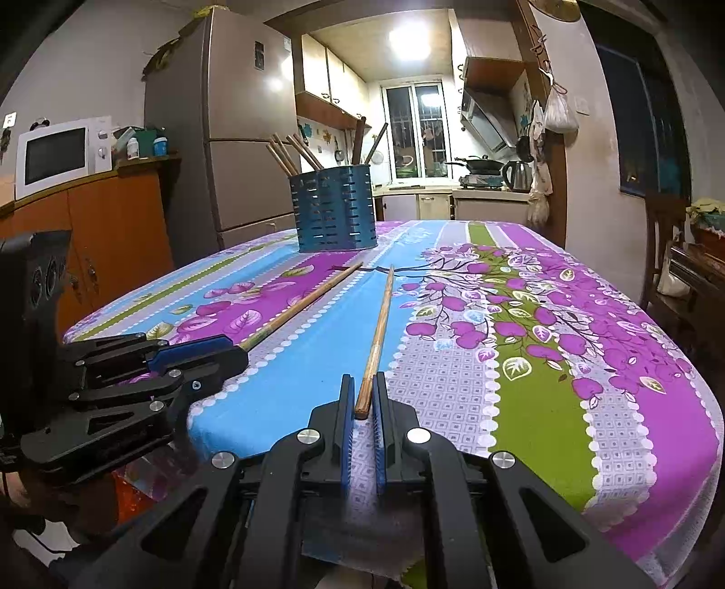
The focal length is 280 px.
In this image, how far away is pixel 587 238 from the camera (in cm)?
101.7

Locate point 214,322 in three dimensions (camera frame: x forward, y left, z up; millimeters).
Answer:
(235, 137, -13)

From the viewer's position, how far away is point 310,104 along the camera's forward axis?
1.87m

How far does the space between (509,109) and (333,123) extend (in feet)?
6.06

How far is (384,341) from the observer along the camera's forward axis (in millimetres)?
176

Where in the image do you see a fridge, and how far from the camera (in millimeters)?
[235,136], 833 millimeters

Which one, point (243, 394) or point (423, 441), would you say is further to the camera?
point (243, 394)

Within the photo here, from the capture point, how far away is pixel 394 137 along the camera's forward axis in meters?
3.06

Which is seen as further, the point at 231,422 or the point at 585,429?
the point at 231,422

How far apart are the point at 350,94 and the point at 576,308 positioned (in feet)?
9.94

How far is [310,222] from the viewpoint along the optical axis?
0.45 metres

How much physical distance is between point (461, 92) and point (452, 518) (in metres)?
2.54

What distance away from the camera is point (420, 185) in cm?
300.2

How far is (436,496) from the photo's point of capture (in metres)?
0.05

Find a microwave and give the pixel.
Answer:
[59,154]

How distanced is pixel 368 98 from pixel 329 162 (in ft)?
3.51

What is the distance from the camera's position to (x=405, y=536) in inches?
2.70

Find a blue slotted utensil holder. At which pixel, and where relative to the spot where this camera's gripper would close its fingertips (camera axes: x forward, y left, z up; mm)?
[334,210], offset (299, 44, 196)

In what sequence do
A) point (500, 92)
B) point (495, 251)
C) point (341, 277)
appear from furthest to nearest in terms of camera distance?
point (500, 92), point (495, 251), point (341, 277)

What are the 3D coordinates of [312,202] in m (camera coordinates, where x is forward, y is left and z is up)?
(0.436, 0.081, 0.177)
